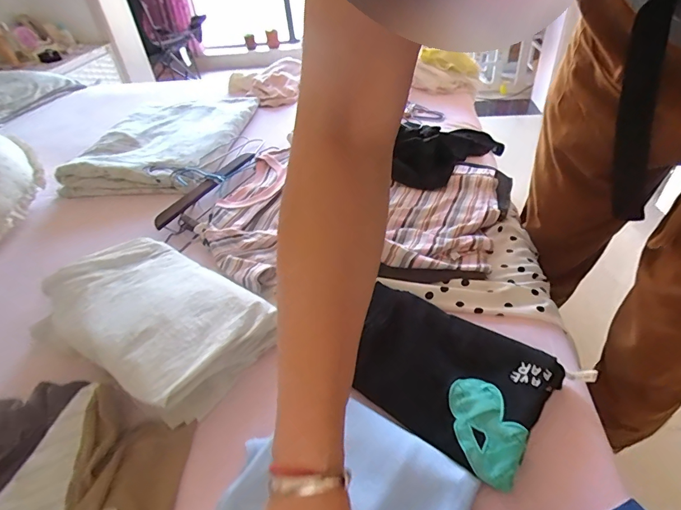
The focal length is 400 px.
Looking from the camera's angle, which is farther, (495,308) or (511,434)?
(495,308)

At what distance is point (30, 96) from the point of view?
1.364 metres

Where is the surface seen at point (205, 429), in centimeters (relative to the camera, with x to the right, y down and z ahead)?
(-15.3, 19.9, 45.4)

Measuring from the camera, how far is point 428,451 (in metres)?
0.393

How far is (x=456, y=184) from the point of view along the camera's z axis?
0.762 meters

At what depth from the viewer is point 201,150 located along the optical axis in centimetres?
93.9

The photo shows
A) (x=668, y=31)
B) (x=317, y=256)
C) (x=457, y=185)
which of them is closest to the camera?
(x=317, y=256)

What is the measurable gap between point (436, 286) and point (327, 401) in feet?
1.227

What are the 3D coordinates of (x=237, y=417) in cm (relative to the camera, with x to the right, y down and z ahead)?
(-12.1, 19.2, 47.2)

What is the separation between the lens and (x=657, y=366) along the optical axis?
1.584ft

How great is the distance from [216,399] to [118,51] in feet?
7.618

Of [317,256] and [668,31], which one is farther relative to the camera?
[668,31]

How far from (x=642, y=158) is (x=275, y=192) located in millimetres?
583

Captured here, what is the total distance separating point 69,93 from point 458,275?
1564 mm

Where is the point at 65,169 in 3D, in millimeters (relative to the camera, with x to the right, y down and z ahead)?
(-587, -182, 854)

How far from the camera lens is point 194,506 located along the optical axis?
39.6cm

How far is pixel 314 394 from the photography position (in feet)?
0.733

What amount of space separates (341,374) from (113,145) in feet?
3.186

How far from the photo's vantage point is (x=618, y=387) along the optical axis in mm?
533

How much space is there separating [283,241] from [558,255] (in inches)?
23.82

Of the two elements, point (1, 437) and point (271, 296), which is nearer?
point (1, 437)

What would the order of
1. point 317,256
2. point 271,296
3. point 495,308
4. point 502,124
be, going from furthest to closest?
point 502,124 > point 271,296 > point 495,308 > point 317,256

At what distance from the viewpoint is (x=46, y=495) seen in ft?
1.276
